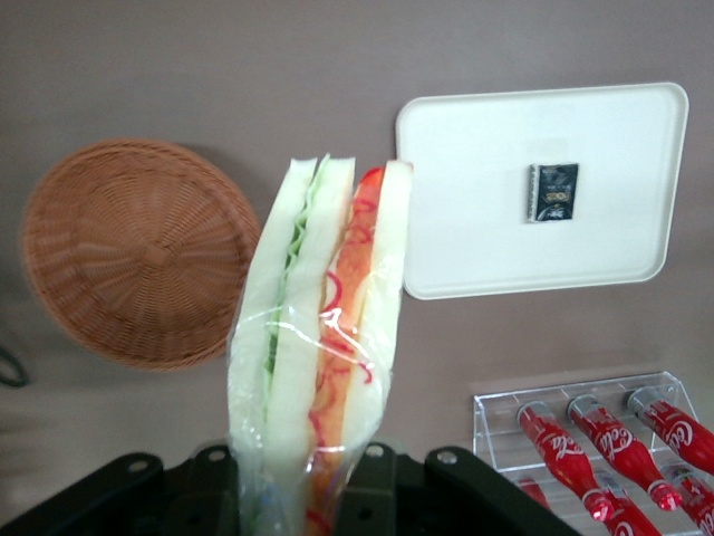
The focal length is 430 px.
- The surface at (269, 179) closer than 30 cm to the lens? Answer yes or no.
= no
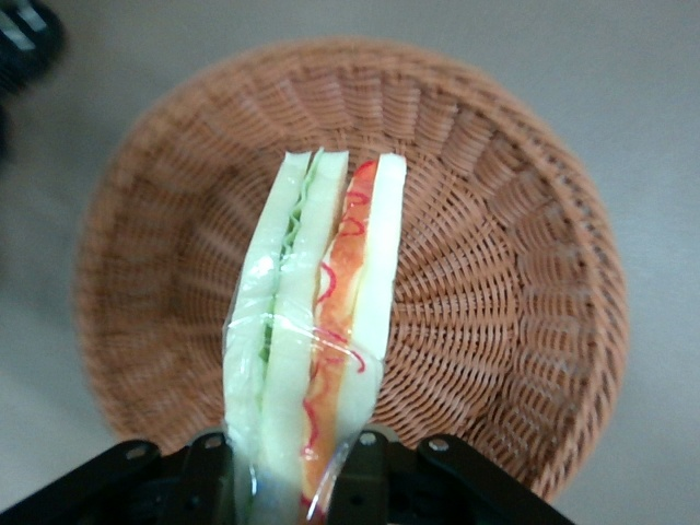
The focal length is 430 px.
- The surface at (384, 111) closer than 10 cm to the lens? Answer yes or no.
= no
